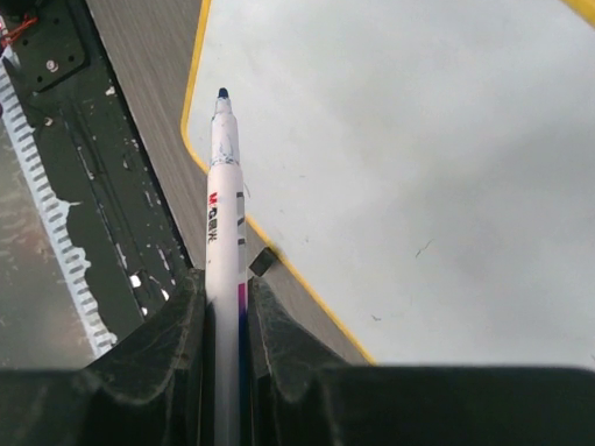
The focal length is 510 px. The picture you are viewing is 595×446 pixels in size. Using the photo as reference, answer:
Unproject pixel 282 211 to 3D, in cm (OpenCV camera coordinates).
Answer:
(-1.2, -0.9, 37.2)

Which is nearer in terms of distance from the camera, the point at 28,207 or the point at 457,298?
the point at 457,298

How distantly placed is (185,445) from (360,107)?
214 mm

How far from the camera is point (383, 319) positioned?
379 mm

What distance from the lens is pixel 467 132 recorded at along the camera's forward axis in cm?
23.7

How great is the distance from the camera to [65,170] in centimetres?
46.4

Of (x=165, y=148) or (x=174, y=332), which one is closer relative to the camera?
(x=174, y=332)

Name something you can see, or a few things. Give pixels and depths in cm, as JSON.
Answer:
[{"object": "blank board", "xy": [472, 170], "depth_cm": 25.1}, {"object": "marker", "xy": [224, 200], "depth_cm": 12.8}]

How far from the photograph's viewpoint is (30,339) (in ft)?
1.584

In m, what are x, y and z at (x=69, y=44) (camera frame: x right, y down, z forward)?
(-0.215, -0.168, 0.450)

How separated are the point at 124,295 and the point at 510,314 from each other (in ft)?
1.066

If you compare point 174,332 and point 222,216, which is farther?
point 222,216

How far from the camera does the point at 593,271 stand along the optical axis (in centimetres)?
24.9

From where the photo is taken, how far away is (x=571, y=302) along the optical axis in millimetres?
267

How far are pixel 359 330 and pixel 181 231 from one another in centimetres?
17.6

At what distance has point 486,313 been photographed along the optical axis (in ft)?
1.025

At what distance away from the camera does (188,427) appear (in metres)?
0.079

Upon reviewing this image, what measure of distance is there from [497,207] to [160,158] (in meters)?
0.296
